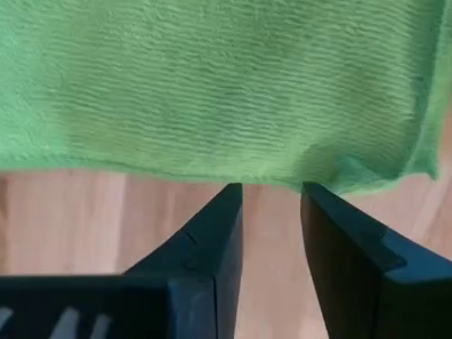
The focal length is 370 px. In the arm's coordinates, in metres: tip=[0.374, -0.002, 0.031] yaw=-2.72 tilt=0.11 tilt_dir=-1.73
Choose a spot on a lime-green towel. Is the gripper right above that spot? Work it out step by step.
Lime-green towel: at (223, 54)
Spot straight below the gripper: (261, 162)
Gap right in the image ≈ -0.014 m
Gap up in the image ≈ 0.040 m
Image right, in the arm's axes = (cos(yaw), sin(yaw)) = (cos(-2.72), sin(-2.72)) = (-0.912, -0.409)
Image up, in the arm's axes = (-sin(yaw), cos(yaw)) = (0.409, -0.912)
Move = gap right · image right + gap up · image up = -0.014 · (-0.912, -0.409) + 0.040 · (0.409, -0.912) = (0.029, -0.031) m
Goal = tip + move = (0.374, -0.002) + (0.029, -0.031) = (0.403, -0.033) m
Distance to move = √(0.029² + (-0.031)²) = 0.042 m
Lined up (within 0.02 m)? 0.042 ≥ 0.02, so no
